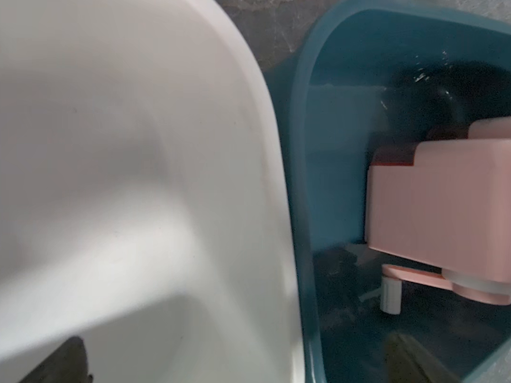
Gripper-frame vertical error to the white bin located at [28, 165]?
3.8 centimeters up
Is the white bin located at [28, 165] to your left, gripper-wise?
yes
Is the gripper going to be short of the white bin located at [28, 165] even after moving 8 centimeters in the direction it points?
no
